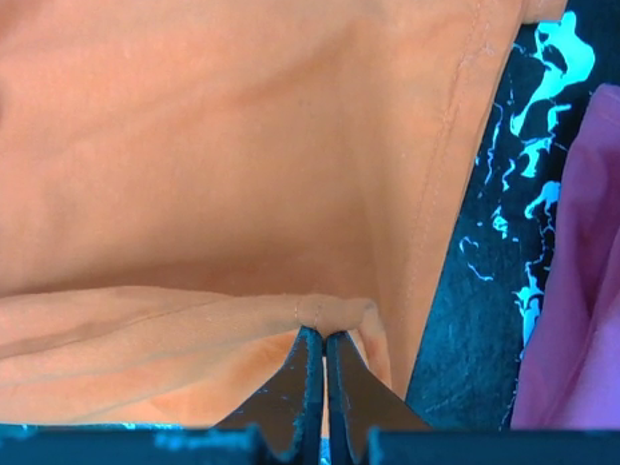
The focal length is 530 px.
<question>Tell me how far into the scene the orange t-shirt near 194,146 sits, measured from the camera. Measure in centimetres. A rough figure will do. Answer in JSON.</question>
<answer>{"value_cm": 24}</answer>
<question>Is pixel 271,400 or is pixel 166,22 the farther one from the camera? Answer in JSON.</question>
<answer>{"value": "pixel 166,22"}</answer>
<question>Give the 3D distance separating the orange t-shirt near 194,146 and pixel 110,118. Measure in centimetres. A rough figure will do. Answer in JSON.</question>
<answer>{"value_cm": 4}</answer>
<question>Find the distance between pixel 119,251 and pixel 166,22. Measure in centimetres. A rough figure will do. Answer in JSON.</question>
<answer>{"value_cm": 10}</answer>
